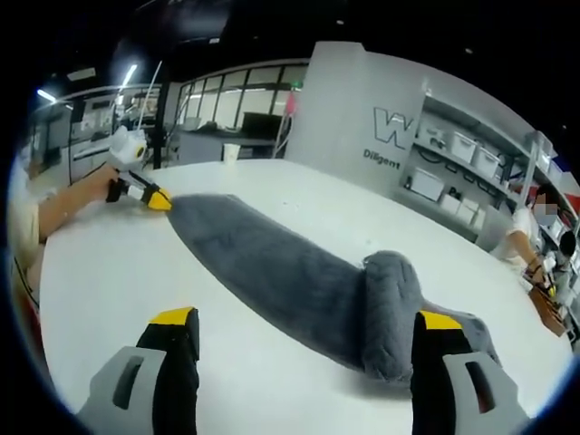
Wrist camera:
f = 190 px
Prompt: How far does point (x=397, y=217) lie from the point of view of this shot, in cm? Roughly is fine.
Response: approx. 68 cm

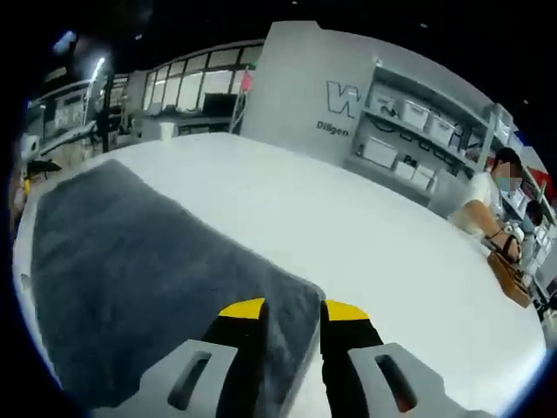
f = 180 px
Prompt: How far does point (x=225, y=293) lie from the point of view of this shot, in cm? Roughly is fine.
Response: approx. 17 cm

